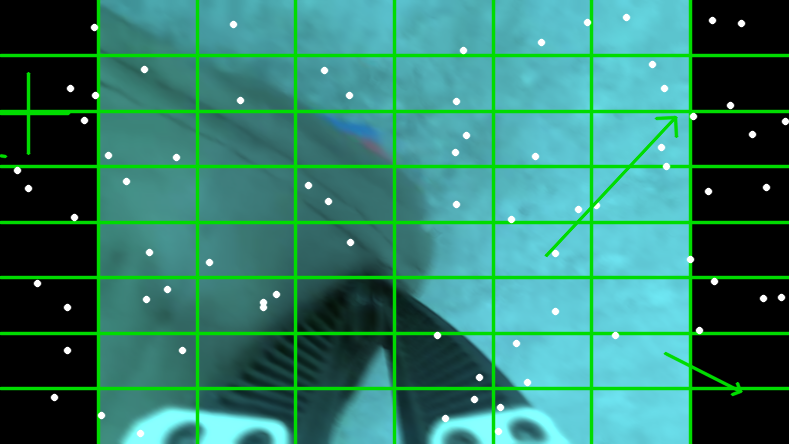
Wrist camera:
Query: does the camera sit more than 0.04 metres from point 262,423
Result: yes
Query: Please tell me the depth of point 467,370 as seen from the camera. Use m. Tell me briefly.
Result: Roughly 0.093 metres from the viewpoint.
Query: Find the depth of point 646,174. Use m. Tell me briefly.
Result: 0.218 metres from the camera.
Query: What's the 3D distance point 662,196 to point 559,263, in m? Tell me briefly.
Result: The distance is about 0.068 metres.
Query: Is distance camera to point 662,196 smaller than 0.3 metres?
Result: yes
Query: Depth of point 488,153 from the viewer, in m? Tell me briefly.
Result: The camera is 0.198 metres from point 488,153.
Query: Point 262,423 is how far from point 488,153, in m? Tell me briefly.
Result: About 0.157 metres.
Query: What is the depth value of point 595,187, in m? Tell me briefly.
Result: 0.213 metres.
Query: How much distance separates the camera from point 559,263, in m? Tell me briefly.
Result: Its depth is about 0.213 metres.
